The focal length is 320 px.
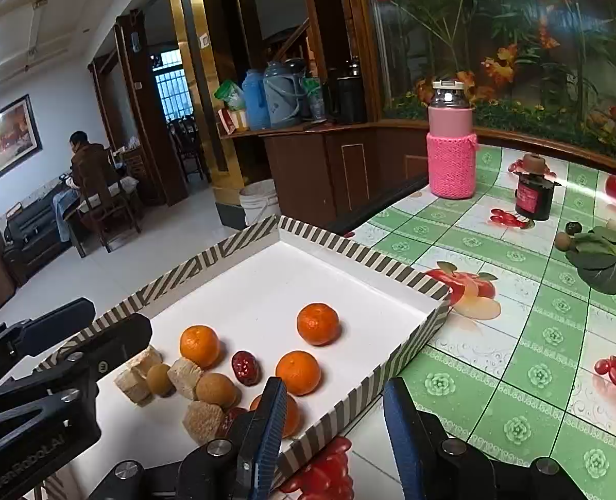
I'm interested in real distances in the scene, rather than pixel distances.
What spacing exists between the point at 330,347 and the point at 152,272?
2227 millimetres

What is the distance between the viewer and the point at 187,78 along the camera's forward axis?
198.7cm

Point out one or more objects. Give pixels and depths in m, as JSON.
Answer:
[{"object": "dark jar", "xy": [534, 194], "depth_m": 0.364}, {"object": "pink bottle", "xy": [451, 147], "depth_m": 0.420}, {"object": "green checked tablecloth", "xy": [560, 405], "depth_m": 0.152}]

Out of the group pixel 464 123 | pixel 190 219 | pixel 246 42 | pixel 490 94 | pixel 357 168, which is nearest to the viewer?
pixel 464 123

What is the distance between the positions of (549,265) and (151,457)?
0.425 m

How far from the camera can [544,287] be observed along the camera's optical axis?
0.258 m

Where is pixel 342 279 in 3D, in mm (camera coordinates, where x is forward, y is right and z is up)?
(309, 33, -29)

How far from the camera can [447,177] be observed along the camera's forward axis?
44.8 cm

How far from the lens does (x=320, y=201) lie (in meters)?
1.634

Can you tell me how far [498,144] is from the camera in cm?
102.4

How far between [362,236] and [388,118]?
1193mm

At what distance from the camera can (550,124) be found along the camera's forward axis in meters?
0.912

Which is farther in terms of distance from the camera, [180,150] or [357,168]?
[180,150]

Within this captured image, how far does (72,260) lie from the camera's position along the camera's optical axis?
9.682ft

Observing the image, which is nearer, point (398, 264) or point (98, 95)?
point (398, 264)

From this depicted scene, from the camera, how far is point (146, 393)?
0.208 m

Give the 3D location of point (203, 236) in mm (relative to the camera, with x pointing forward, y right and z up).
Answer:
(2461, -833, 129)

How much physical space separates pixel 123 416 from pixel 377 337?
0.723 feet
